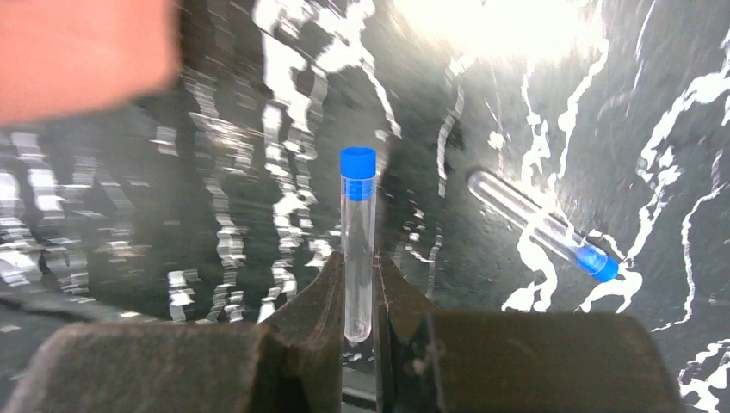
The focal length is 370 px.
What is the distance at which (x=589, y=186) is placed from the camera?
18.0 centimetres

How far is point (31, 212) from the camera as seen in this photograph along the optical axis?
254mm

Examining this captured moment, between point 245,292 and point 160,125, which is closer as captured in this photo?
point 160,125

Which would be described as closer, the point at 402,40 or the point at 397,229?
the point at 402,40

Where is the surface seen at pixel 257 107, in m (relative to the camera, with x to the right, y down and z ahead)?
(-0.057, -0.055, 0.198)

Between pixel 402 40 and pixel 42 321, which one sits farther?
pixel 42 321

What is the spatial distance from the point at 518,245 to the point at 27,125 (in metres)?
0.30

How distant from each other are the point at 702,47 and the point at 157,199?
28.7 centimetres

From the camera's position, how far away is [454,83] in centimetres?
17.7

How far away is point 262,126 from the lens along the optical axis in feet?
0.66

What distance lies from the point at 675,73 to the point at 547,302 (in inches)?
4.85

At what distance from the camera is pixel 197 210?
0.746ft

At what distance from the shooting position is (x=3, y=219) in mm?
260

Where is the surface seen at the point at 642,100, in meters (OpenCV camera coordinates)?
(0.123, -0.049, 0.164)

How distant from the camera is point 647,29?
6.12 inches

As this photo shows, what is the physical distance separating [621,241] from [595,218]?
0.73 inches

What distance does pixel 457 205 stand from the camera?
0.642 feet

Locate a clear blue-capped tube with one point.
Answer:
(358, 225)
